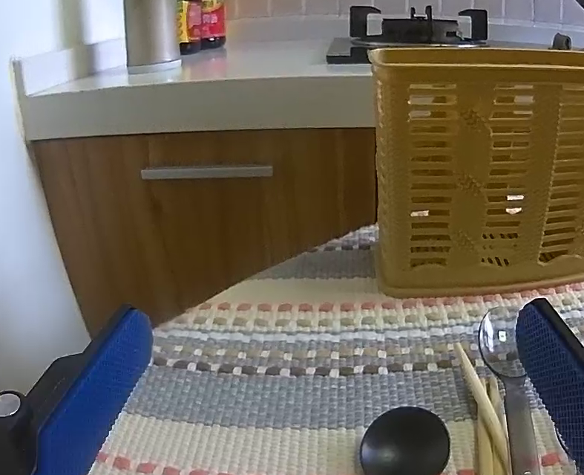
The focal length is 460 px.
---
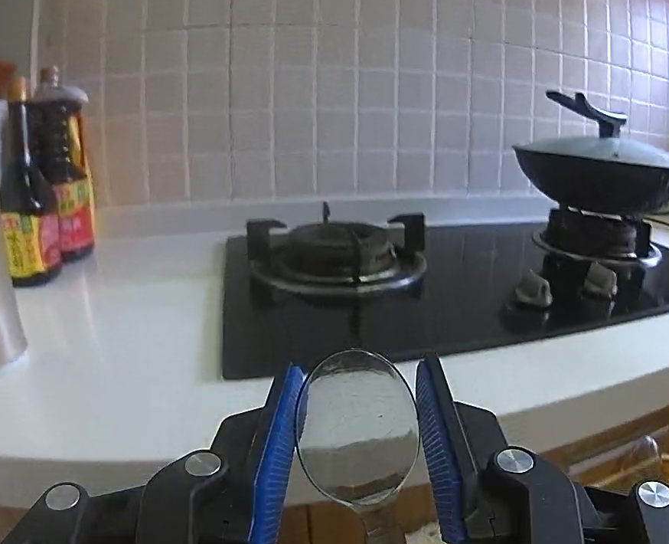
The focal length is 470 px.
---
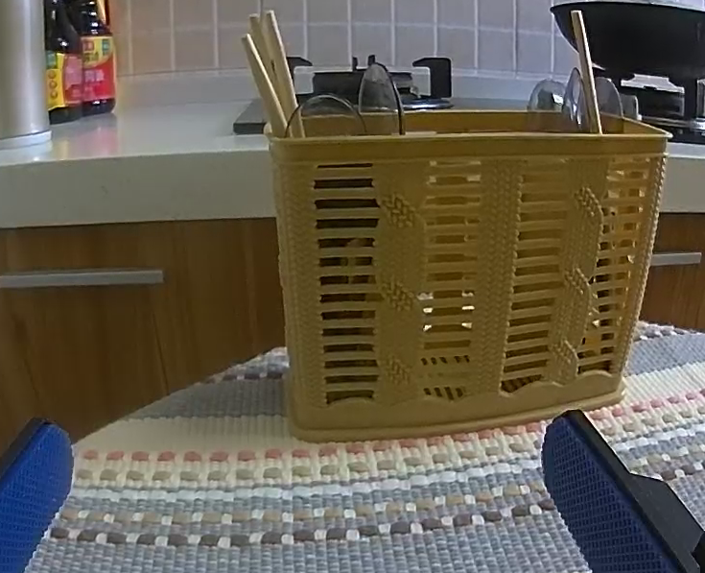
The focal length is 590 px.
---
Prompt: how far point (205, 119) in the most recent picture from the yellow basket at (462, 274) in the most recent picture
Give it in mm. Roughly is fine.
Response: 446 millimeters

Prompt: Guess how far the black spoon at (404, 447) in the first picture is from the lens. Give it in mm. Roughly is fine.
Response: 176 millimeters

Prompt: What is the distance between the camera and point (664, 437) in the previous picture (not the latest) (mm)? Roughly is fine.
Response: 394 millimeters

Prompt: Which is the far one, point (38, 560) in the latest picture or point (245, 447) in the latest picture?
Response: Point (245, 447) in the latest picture

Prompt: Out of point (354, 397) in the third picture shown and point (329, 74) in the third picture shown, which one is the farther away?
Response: Point (329, 74) in the third picture shown

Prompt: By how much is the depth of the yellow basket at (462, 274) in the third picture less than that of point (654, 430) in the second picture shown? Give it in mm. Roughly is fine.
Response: 132 millimeters

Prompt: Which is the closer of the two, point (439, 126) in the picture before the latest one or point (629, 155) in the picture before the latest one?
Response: Point (629, 155) in the picture before the latest one

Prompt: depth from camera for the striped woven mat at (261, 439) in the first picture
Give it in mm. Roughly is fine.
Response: 202 millimeters

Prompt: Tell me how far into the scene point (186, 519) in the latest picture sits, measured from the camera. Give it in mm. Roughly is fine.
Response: 229 millimeters

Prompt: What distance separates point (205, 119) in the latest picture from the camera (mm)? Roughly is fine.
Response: 608 millimeters

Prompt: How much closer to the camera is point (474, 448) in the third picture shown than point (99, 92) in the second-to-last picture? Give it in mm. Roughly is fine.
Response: 423 millimeters

